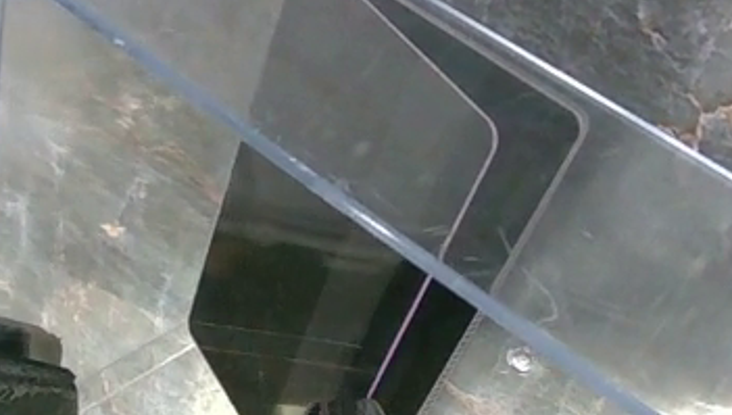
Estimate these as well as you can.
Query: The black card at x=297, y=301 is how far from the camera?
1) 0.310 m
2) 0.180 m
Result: 2
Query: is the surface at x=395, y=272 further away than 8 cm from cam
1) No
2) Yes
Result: 2
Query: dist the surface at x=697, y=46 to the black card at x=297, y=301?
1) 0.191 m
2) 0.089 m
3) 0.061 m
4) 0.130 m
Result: 2
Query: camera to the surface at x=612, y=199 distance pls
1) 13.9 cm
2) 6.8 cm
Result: 1
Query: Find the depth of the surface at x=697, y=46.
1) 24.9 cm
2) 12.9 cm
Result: 2
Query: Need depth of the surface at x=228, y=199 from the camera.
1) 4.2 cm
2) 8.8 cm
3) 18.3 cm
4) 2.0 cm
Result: 3
